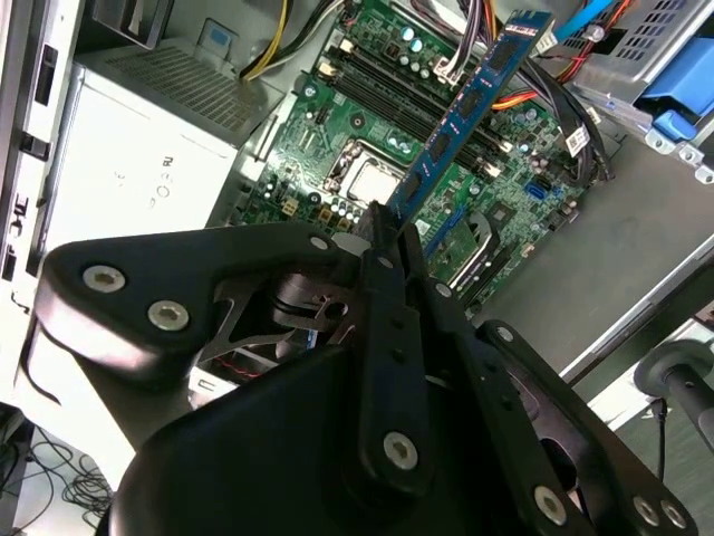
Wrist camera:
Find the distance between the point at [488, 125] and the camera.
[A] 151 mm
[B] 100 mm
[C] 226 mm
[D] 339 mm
[D]
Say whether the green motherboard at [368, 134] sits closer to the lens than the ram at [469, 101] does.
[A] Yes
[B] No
[B]
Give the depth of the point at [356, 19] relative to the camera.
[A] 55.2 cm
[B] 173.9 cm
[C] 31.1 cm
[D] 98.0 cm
[C]
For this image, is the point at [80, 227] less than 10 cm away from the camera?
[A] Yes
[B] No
[B]
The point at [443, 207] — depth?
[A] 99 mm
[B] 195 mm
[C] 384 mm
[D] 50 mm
[C]
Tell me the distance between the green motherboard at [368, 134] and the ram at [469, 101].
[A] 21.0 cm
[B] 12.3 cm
[A]
